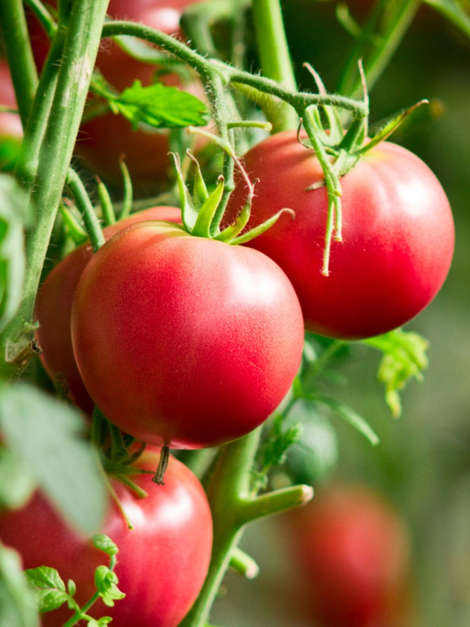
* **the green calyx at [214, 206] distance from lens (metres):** 0.36
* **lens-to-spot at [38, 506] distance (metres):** 0.37
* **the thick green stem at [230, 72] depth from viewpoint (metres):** 0.37
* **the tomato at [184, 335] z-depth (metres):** 0.34
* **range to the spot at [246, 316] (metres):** 0.35
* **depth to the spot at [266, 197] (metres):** 0.39
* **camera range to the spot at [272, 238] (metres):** 0.39
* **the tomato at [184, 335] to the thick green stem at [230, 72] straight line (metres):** 0.09
